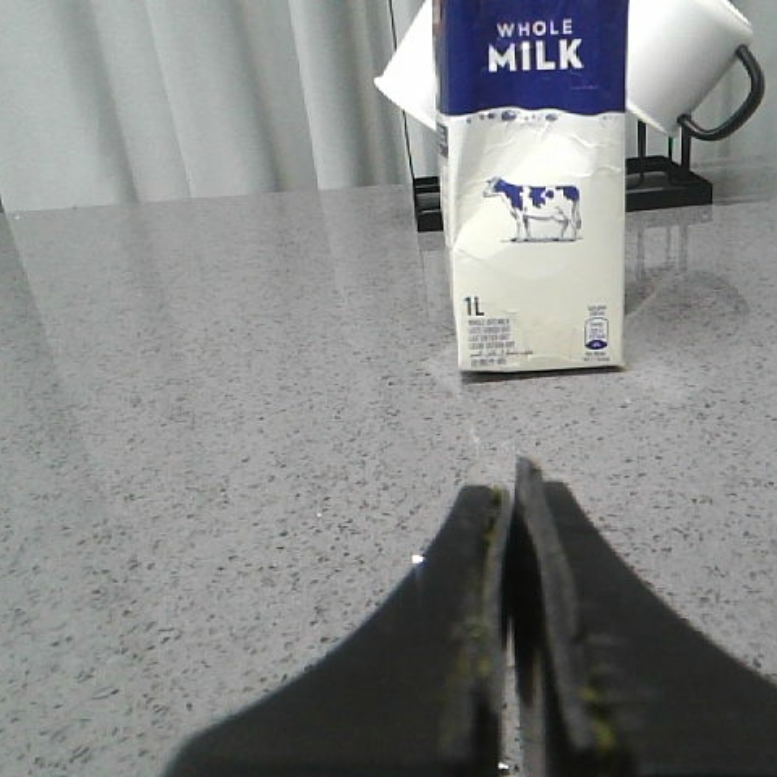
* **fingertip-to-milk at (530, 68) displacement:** Right by 0.012 meters, up by 0.067 meters, forward by 0.221 meters
